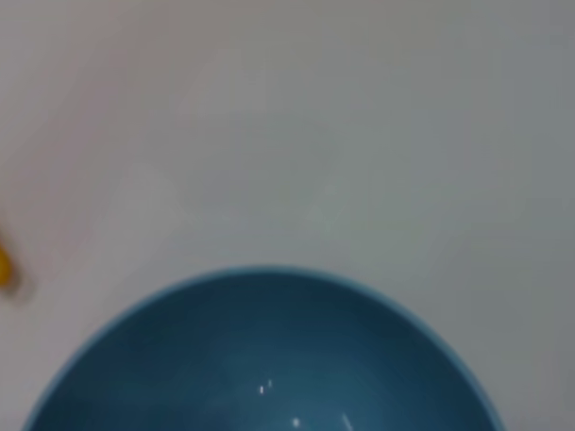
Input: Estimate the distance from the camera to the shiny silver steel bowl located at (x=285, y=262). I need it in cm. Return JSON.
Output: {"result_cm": null}
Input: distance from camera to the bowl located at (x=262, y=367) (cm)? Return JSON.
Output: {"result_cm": 24.6}
